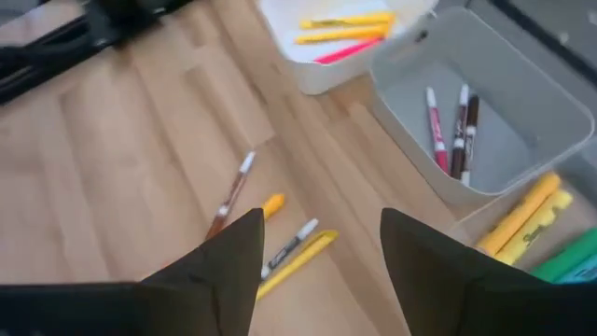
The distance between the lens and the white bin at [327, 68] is 0.361 m.
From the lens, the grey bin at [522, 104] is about 0.339 m away.
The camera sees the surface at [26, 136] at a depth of 0.468 m.
